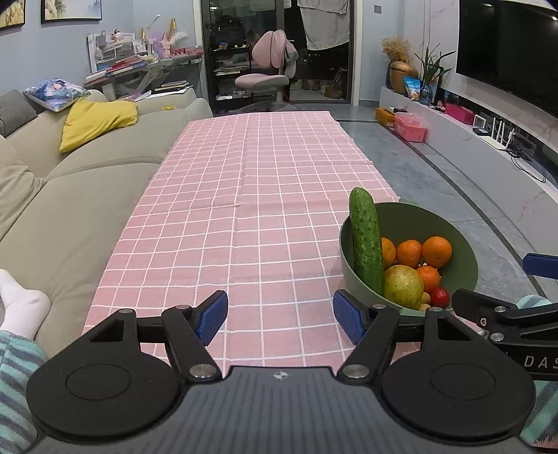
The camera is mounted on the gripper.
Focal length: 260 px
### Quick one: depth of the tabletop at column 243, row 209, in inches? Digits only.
19.4

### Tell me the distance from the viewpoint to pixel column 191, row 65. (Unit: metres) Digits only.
2.186

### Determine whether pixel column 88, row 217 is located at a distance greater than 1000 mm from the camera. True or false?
False

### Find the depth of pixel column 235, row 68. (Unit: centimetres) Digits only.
231.2

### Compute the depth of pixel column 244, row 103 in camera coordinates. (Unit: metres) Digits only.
2.502

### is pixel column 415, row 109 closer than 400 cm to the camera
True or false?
True

